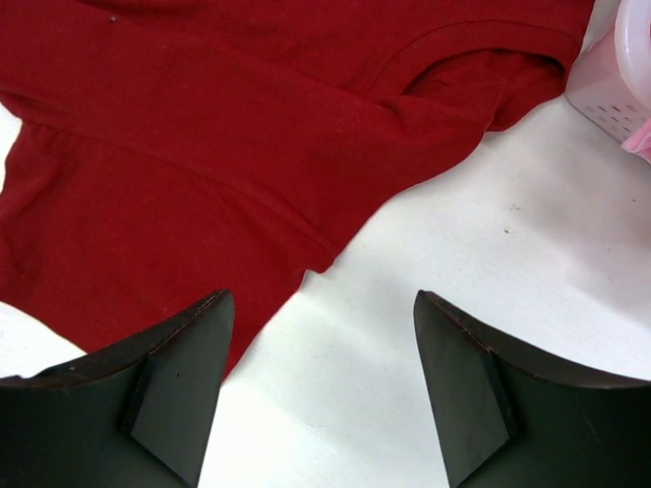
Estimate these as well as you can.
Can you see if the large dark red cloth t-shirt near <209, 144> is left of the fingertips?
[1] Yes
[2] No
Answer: 1
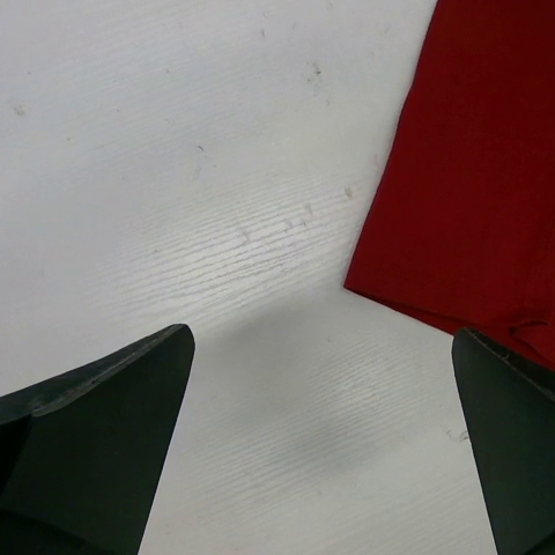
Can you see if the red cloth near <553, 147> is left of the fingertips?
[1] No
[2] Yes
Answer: 1
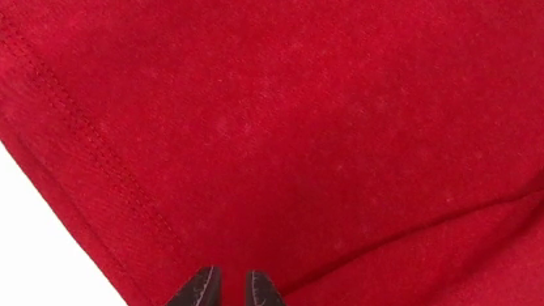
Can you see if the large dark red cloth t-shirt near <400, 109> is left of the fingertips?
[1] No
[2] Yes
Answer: 1
